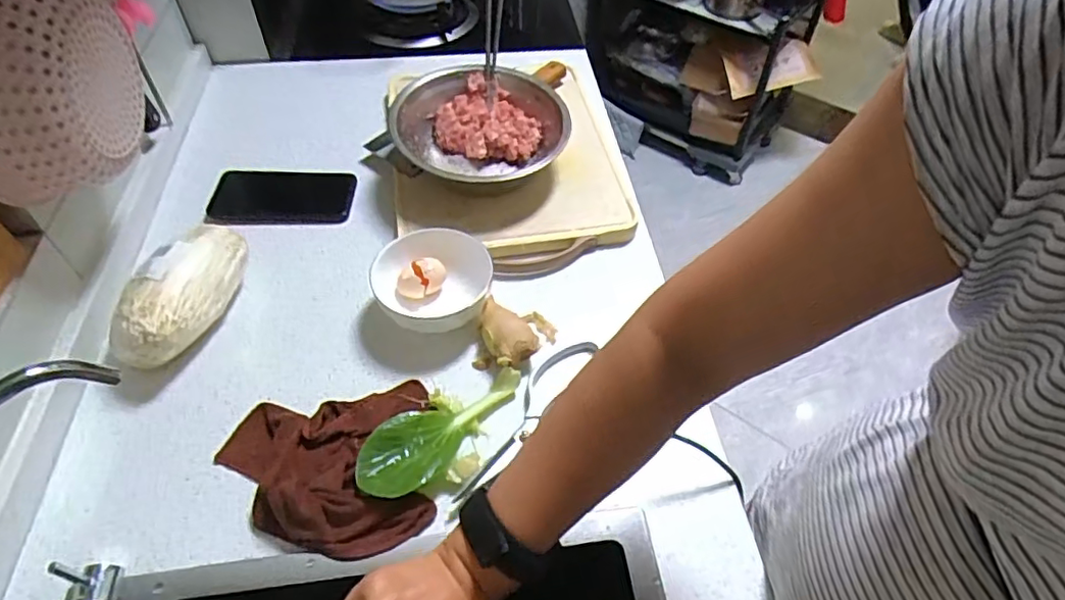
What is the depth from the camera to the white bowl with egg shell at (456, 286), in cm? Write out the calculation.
Edges: (369, 280), (492, 280)
Physical size across the view ≈ 12.7 cm
Size in pixels = 492 - 369 = 123 px
Focal length ≈ 620 px
Distance from the camera = focal length * physical size / size in pixels = 620 * 12.7 / 123 = 64.0 cm
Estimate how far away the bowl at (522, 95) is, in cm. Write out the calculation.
Edges: (386, 124), (571, 124)
Physical size across the view ≈ 22.6 cm
Size in pixels = 571 - 386 = 185 px
Distance from the camera = focal length * physical size / size in pixels = 620 * 22.6 / 185 = 75.7 cm
